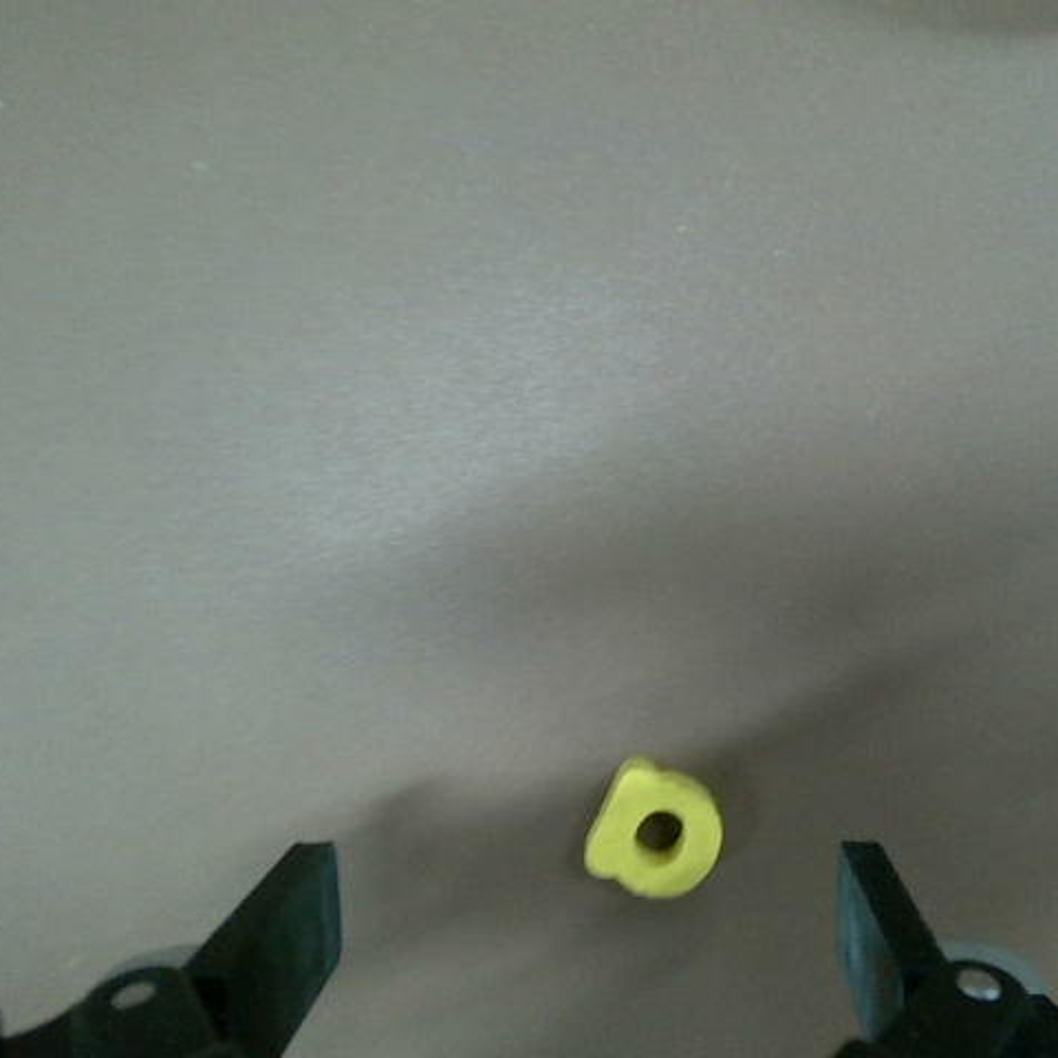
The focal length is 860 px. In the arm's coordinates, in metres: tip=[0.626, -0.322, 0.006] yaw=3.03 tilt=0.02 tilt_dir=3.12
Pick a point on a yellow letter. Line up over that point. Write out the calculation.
Yellow letter: at (657, 829)
Going straight down, the gripper lands at: (592, 841)
Gap right in the picture ≈ 0.013 m
Gap up in the picture ≈ -0.001 m
Picture right, in the arm's axes = (cos(yaw), sin(yaw)) = (cos(3.03), sin(3.03)) = (-0.994, 0.111)
Picture up, in the arm's axes = (-sin(yaw), cos(yaw)) = (-0.111, -0.994)
Move = gap right * picture right + gap up * picture up = 0.013 * (-0.994, 0.111) + (-0.001) * (-0.111, -0.994) = (-0.013, 0.002) m
Goal = tip + move = (0.626, -0.322) + (-0.013, 0.002) = (0.613, -0.320) m
Length of the move = sqrt((-0.013)^2 + 0.002^2) = 0.013 m
Already lined up (within 0.02 m)? 0.013 < 0.02, so yes
